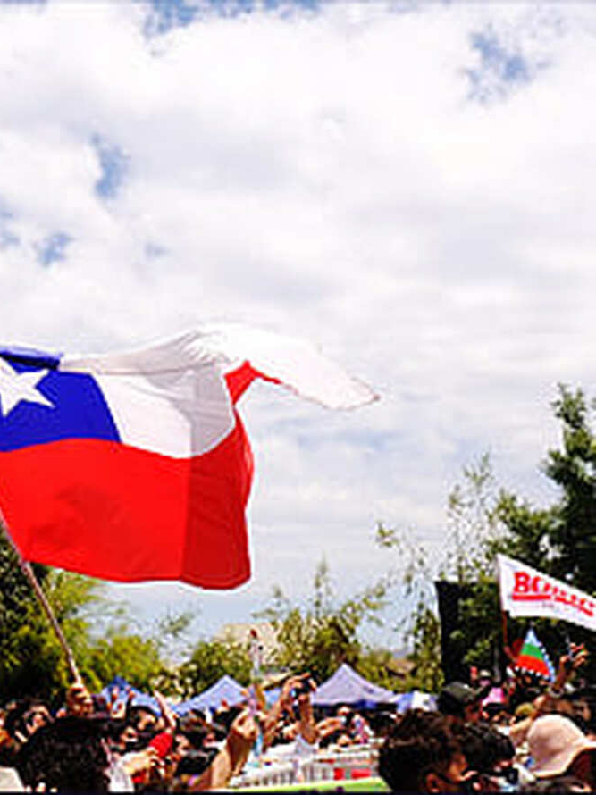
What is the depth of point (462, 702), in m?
7.531
